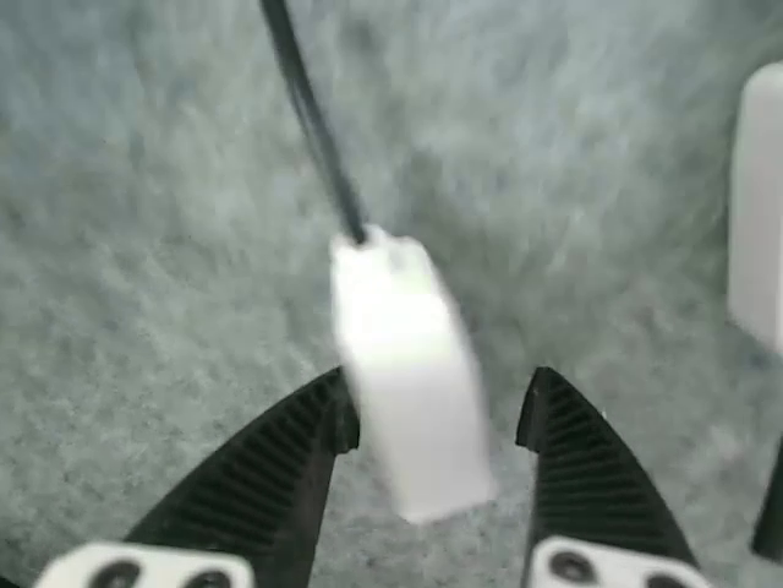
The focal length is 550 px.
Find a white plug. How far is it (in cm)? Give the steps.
Location: (756, 165)
Edge pixels: (755, 74), (755, 337)
Size in pixels = 337 - 74 = 263 px
Real size ~ 5.0 cm
Depth = focal length * real size / size in pixels = 550 * 5.0 / 263 = 10.5 cm
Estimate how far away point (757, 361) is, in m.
0.128
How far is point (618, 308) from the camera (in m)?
0.123
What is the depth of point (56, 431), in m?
0.140
